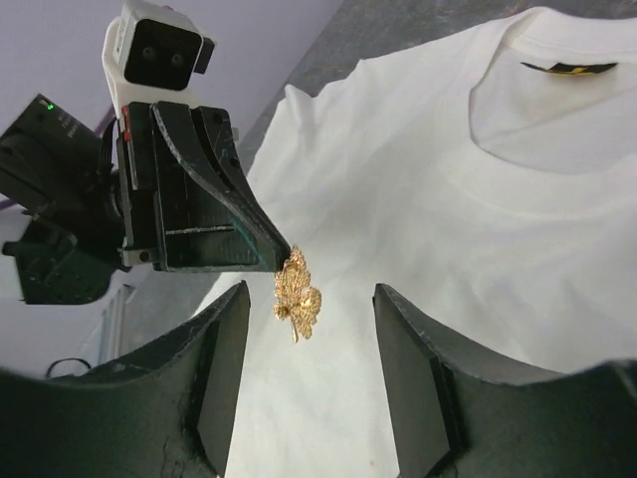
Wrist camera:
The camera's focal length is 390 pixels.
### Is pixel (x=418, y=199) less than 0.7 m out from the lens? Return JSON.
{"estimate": true}

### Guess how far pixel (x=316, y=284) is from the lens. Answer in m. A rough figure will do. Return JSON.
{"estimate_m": 0.33}

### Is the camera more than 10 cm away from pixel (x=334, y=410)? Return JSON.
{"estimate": true}

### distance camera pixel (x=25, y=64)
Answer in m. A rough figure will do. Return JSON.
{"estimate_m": 0.54}

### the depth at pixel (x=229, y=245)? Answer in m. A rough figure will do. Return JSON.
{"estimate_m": 0.21}

